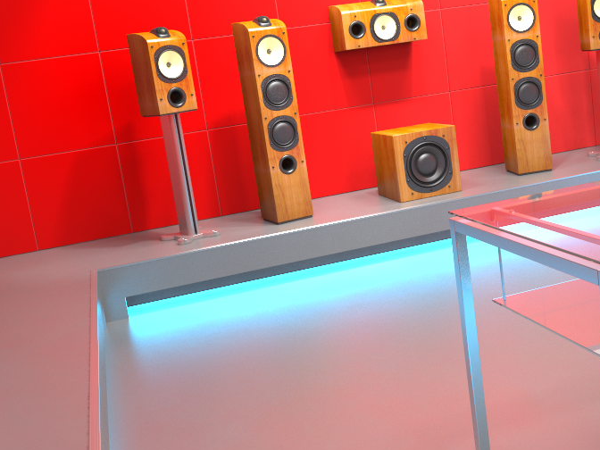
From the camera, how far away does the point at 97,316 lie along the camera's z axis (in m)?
2.90

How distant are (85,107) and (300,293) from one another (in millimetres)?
1604

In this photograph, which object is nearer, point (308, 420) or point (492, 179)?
point (308, 420)

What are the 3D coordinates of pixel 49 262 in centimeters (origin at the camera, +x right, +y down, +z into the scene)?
(-124, 18, 401)

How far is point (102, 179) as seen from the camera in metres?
4.37

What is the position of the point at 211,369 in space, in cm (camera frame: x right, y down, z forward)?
(-32, 52, 292)

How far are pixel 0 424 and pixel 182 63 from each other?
222cm

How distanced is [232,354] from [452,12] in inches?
107

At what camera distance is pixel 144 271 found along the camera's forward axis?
371 cm

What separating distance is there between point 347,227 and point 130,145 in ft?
4.34

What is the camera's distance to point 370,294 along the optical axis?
352 cm

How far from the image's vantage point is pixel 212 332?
3.33m

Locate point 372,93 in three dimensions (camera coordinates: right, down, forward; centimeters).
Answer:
(43, -78, 467)

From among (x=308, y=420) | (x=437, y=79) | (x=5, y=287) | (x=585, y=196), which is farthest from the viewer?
(x=437, y=79)

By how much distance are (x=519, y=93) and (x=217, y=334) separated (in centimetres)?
222

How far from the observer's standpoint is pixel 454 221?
64.8 inches

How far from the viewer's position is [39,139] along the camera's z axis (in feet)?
14.0

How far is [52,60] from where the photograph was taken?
4211 mm

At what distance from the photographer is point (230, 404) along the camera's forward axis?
2.59m

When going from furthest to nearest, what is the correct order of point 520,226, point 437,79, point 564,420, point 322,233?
point 437,79 > point 322,233 > point 564,420 > point 520,226

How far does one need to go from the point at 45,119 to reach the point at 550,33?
10.1 feet

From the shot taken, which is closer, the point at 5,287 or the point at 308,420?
the point at 308,420

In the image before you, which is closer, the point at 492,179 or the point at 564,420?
the point at 564,420
